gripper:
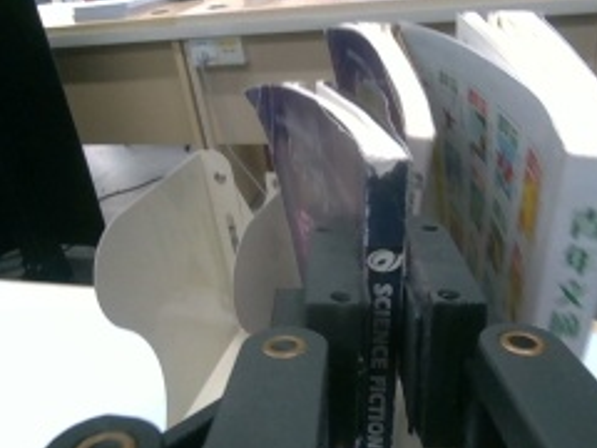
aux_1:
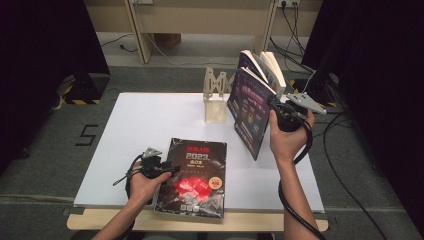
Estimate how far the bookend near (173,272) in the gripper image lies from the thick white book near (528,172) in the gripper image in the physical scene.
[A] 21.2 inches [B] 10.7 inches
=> [B]
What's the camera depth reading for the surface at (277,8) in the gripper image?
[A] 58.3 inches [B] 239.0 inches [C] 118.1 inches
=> [A]
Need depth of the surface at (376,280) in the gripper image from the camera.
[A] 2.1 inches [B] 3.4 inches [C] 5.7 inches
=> [B]
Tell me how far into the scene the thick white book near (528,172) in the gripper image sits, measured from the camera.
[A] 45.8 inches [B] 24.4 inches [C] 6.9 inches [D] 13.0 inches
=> [C]
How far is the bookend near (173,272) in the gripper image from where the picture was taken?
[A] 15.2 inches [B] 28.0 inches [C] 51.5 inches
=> [A]
